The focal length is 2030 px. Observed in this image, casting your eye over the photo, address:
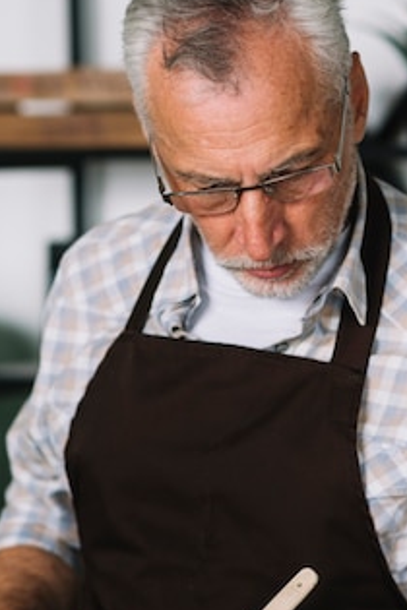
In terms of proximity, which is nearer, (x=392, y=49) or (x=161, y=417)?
(x=161, y=417)

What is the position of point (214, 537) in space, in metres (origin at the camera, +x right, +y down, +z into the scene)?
(0.01, 0.24, 2.05)

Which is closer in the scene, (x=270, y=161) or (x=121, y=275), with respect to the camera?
(x=270, y=161)

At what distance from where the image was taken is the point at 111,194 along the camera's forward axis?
395 cm

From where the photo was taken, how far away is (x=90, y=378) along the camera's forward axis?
2.19 m

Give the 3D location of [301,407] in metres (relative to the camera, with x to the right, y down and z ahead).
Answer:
(0.10, 0.10, 2.02)

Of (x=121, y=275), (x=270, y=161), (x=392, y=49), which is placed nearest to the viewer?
(x=270, y=161)

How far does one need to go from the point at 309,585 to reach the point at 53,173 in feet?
7.37

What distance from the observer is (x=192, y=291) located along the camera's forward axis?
212cm

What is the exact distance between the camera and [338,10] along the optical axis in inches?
74.1

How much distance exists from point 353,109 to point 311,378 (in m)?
0.27

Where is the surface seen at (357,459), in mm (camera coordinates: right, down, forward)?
(152, 153, 1992)

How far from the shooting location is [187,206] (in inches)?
75.6

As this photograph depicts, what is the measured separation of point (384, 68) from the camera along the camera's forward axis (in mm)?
3668

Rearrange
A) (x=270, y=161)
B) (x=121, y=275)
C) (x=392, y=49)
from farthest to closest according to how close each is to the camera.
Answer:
(x=392, y=49)
(x=121, y=275)
(x=270, y=161)

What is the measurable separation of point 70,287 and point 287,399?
1.08 feet

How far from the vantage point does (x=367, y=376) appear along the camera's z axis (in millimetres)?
2018

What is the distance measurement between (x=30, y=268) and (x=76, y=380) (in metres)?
1.79

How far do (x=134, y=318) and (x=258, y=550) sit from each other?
0.30 metres

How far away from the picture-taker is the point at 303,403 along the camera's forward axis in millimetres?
2016

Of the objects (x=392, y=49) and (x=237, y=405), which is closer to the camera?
(x=237, y=405)

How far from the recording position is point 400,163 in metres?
3.65

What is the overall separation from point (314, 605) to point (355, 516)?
12 centimetres
